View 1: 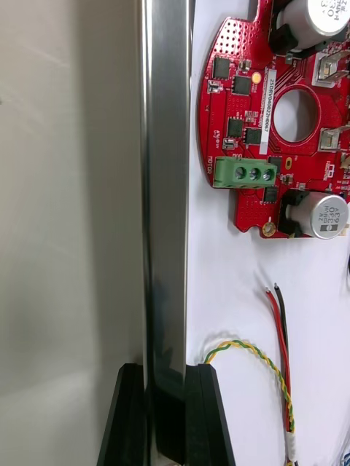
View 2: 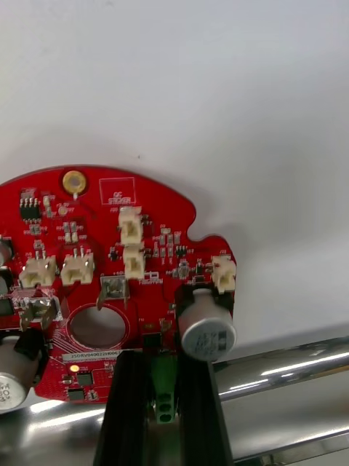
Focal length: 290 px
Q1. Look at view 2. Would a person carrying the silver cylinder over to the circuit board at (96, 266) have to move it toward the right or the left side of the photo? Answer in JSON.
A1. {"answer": "left"}

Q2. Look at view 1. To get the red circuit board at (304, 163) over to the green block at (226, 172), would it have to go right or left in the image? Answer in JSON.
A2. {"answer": "left"}

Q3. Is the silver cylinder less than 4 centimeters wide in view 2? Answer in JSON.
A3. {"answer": true}

